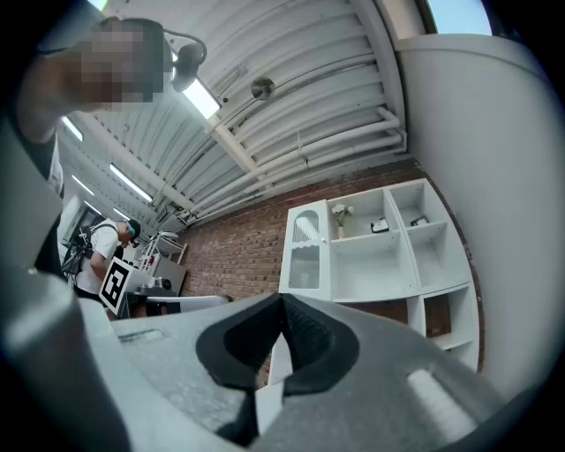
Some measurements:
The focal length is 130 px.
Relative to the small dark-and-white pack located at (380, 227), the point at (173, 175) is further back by 1.63 m.
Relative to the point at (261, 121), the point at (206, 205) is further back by 1.03 m.
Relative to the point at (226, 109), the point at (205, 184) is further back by 1.22 m.
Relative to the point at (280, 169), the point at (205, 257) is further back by 0.50 m.
